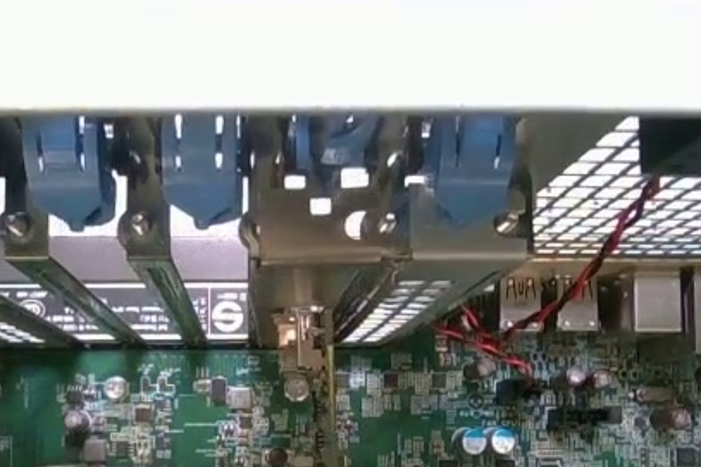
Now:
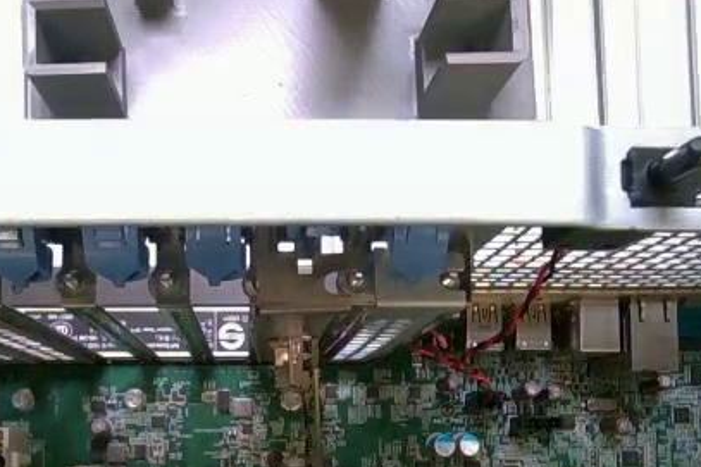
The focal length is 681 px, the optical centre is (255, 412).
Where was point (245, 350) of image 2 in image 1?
[244, 332]
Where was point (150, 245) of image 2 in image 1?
[118, 178]
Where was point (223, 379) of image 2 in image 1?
[217, 366]
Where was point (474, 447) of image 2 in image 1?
[508, 443]
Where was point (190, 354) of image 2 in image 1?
[179, 336]
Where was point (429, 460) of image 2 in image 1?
[456, 459]
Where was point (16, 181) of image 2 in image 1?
out of view
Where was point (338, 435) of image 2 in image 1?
[351, 430]
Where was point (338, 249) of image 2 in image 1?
[363, 182]
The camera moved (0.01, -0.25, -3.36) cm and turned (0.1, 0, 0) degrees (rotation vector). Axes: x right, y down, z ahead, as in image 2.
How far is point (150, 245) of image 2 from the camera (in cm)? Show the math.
Same point in image 1: (118, 178)
Lens distortion: small
Without the rotation = (118, 178) rotated by (-0.1, 0, 0) degrees = (118, 179)
Parallax in y = 179 − 245 = -66 px
Pixels from centre = 179 − 412 = -233 px
Depth = (focal length × move down − pixels from centre × move ahead) ÷ parallax = (681 × (-0.25) − (-233) × (-3.36)) ÷ (-66) = (-170.25 − 782.88) ÷ (-66) = -953.13 ÷ (-66) = 14.4 cm
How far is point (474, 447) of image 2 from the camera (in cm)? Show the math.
Same point in image 1: (508, 443)
Lens distortion: small
Without the rotation = (508, 443) rotated by (-0.1, 0, 0) degrees = (508, 444)
Parallax in x = 508 − 474 = 34 px
Pixels from centre = 508 − 255 = 253 px
Depth = (focal length × move right − pixels from centre × move ahead) ÷ parallax = (681 × 0.01 − 253 × (-3.36)) ÷ 34 = (6.81 − (-850.08)) ÷ 34 = 856.89 ÷ 34 = 25.2 cm
